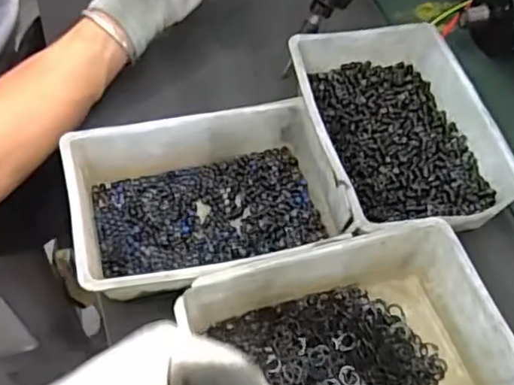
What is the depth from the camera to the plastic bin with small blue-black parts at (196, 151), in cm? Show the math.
Edges: (72, 232), (345, 189)
Physical size across the view ≈ 21.7 cm
Apparent size = √((345 - 72)² + (232 - 189)²) = 276 px
Focal length ≈ 590 px
Depth = focal length × physical size / apparent size = 590 × 21.7 / 276 = 46.4 cm
